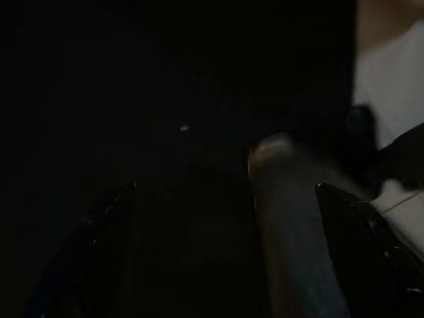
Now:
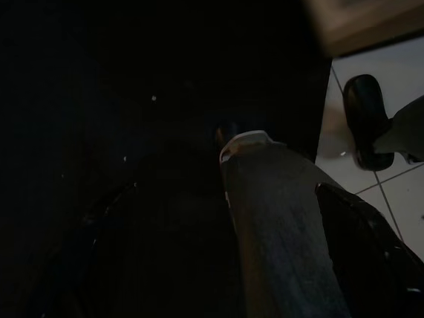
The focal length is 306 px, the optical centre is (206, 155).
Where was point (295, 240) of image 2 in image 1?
moved
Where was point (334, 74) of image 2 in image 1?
[359, 88]
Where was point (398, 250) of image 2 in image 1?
on the gripper
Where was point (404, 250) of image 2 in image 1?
on the gripper
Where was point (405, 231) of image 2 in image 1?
out of view
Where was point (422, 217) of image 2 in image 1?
out of view
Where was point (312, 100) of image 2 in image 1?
[342, 115]
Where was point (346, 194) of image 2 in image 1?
on the gripper
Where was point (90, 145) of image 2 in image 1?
[134, 181]
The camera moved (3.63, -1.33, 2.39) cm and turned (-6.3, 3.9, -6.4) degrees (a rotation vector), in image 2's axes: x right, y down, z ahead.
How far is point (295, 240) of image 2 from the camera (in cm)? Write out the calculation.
Match in image 1: it moved, so can't triangulate
Depth by eye ≈ 12.4 cm
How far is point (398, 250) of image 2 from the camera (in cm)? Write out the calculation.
Match in image 1: it moves with the camera, so can't triangulate
Depth by eye ≈ 7.2 cm
